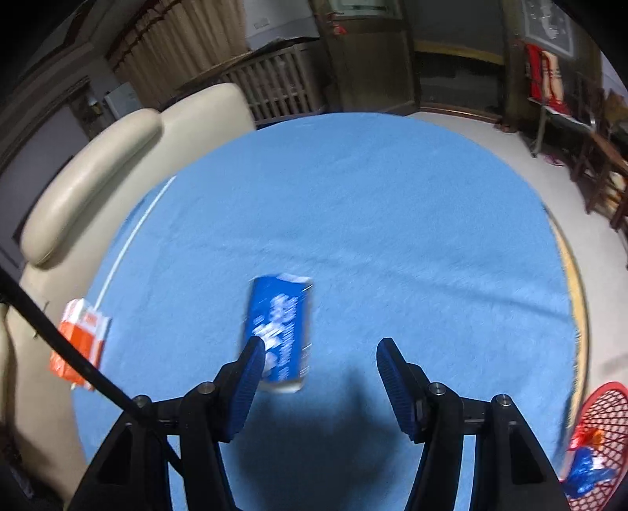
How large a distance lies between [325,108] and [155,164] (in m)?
1.63

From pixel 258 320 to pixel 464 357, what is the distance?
0.17 metres

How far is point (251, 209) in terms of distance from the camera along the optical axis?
0.34 meters

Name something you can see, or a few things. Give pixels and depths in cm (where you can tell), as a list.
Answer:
- blue cloth (393, 204): 27.3 cm
- red mesh basket (608, 431)
- blue carton (281, 326): 17.9 cm
- cream sofa (90, 177)

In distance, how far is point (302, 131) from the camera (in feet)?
1.52

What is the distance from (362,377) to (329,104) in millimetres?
2012

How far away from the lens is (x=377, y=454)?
5.53 inches

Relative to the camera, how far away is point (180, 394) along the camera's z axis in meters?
0.20

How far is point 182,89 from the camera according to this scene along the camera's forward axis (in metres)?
1.57

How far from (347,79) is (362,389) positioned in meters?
1.78

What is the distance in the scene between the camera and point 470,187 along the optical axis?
0.26 metres

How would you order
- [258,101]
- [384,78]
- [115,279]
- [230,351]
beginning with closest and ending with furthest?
[230,351]
[115,279]
[384,78]
[258,101]

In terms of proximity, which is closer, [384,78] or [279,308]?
[279,308]

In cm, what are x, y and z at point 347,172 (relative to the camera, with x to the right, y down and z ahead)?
(4.5, -15.3, 33.1)

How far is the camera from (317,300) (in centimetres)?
22.7

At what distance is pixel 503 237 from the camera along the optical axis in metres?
0.21

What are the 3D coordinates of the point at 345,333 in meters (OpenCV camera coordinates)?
(0.024, 0.049, 0.203)

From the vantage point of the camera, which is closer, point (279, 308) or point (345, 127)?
point (279, 308)
